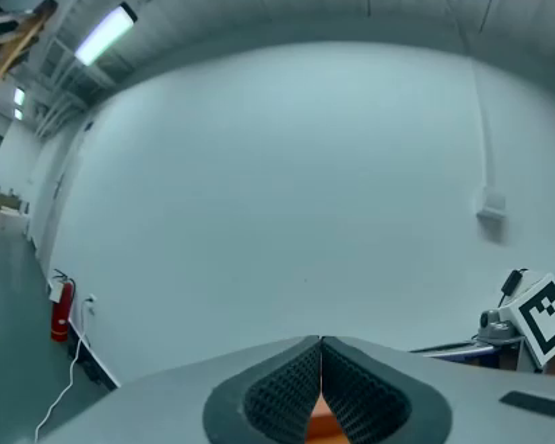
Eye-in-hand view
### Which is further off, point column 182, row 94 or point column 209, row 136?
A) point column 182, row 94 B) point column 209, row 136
A) point column 182, row 94

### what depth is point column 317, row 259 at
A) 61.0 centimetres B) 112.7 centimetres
A) 61.0 centimetres

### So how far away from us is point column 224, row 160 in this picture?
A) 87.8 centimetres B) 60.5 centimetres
A) 87.8 centimetres

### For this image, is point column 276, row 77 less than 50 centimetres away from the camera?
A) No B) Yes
A) No

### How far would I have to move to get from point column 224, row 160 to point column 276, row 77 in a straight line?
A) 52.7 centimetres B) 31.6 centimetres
A) 52.7 centimetres

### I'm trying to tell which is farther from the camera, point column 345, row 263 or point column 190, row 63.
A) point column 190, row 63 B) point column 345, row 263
A) point column 190, row 63

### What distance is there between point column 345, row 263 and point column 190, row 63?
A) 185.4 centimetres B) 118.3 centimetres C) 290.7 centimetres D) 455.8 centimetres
A) 185.4 centimetres

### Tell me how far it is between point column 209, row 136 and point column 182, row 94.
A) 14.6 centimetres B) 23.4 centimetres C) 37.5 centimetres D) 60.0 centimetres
D) 60.0 centimetres

